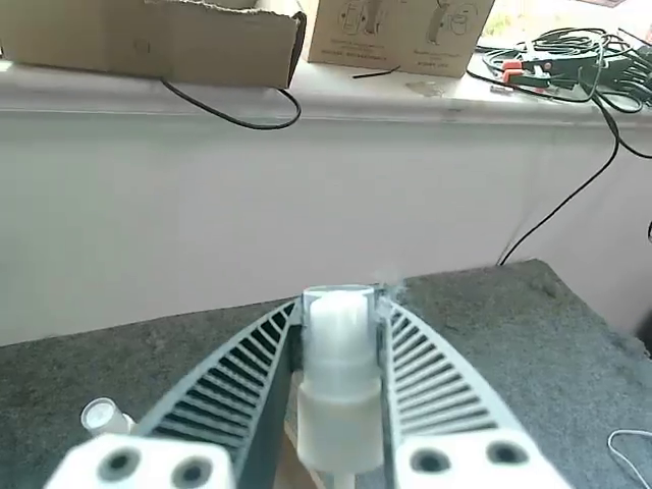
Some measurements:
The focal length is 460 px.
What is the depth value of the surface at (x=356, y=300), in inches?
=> 5.0
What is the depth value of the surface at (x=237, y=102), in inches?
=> 13.5
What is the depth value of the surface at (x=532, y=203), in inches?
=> 25.4
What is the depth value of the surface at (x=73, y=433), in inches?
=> 15.0
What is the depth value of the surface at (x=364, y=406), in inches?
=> 4.9
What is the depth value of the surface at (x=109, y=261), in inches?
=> 16.9
